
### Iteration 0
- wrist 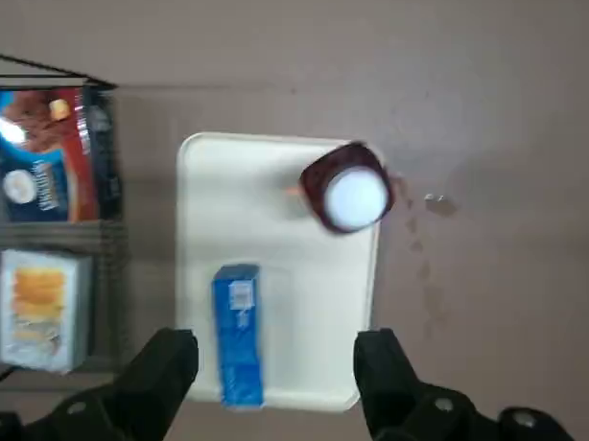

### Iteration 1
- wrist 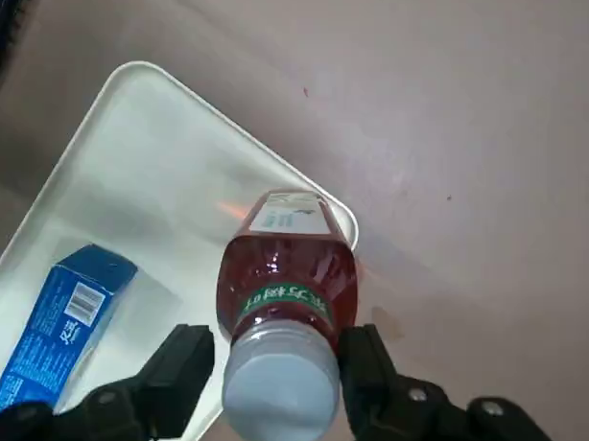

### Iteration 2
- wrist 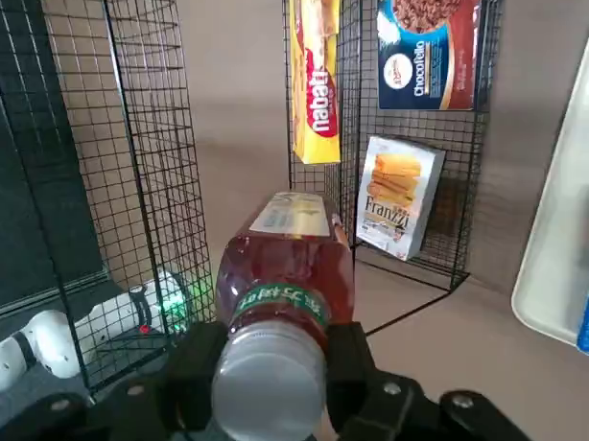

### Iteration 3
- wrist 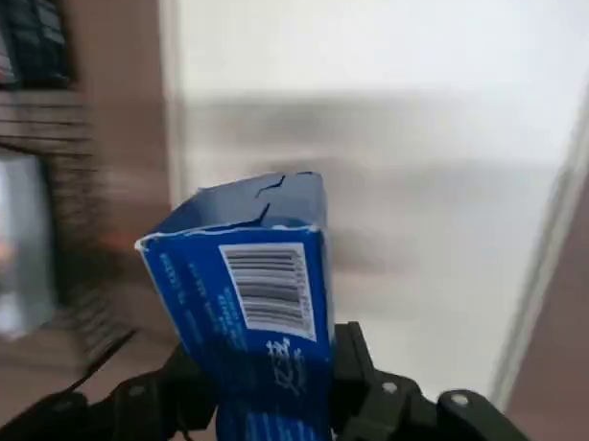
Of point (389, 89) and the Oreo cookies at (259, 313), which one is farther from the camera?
point (389, 89)

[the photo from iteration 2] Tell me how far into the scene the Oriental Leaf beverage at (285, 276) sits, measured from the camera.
approx. 6.4 inches

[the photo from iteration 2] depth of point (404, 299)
approx. 23.6 inches

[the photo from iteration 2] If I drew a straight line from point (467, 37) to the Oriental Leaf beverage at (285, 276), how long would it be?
approx. 14.1 inches

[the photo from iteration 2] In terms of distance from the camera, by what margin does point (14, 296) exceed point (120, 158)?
approx. 12.2 inches

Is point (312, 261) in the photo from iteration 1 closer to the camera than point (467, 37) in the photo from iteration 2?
yes

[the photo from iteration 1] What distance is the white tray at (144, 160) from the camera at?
approx. 13.5 inches

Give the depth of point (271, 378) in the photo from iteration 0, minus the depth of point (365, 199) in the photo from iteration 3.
10.7 inches

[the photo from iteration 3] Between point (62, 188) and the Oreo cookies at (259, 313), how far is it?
approx. 11.8 inches

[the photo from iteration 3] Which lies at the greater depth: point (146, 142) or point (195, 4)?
point (146, 142)

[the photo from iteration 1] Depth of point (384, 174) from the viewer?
approx. 13.7 inches

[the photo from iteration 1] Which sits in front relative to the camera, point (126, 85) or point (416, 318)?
point (126, 85)

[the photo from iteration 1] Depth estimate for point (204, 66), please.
approx. 12.9 inches

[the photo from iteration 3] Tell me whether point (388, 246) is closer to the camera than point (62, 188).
yes

